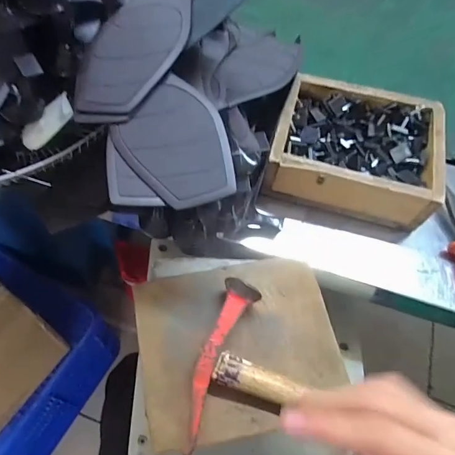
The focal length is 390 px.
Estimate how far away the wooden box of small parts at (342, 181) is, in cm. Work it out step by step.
Edges: (274, 132), (445, 173)
Physical span ≈ 20.9 cm
Span in pixels = √((445 − 274)² + (173 − 132)²) = 176 px
Distance from the camera = focal length × physical span / span in pixels = 390 × 20.9 / 176 = 46.3 cm
